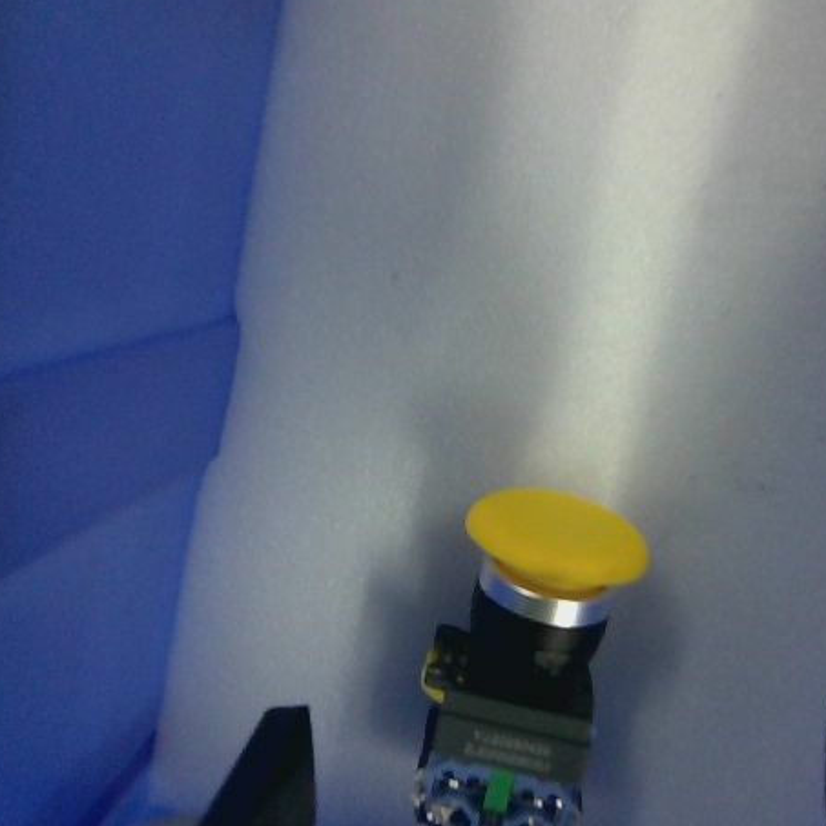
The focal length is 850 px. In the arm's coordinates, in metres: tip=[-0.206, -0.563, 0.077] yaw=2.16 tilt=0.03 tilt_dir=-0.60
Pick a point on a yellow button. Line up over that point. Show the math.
Yellow button: pixel (566, 546)
Where the gripper would land: (561, 669)
Offset right in the image: about 0.001 m
Offset up in the image: about 0.026 m
Image right, in the arm's axes = (cos(yaw), sin(yaw)) = (cos(2.16), sin(2.16)) = (-0.556, 0.831)
Image up, in the arm's axes = (-sin(yaw), cos(yaw)) = (-0.831, -0.556)
Move = offset right * image right + offset up * image up = 0.001 * (-0.556, 0.831) + 0.026 * (-0.831, -0.556) = (-0.022, -0.014) m
New position = tip + move = (-0.206, -0.563) + (-0.022, -0.014) = (-0.228, -0.577) m
Distance to move = sqrt((-0.022)^2 + (-0.014)^2) = 0.026 m
Lined up before the move (within 0.02 m)? 0.026 >= 0.02, so no
